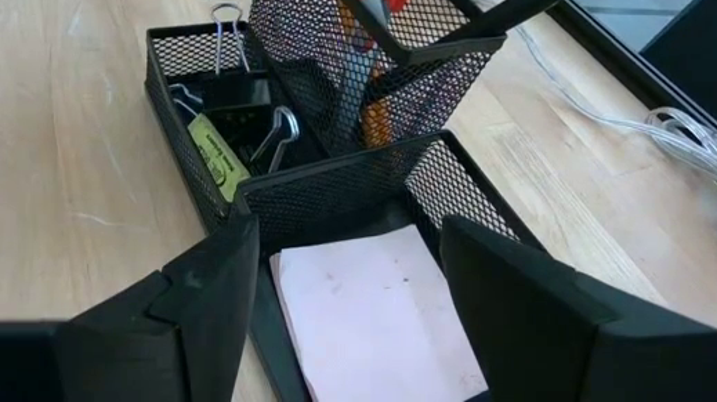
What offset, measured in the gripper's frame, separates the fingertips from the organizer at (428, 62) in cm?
Head 3.1 centimetres to the right, 3.2 centimetres up and 5.9 centimetres forward.
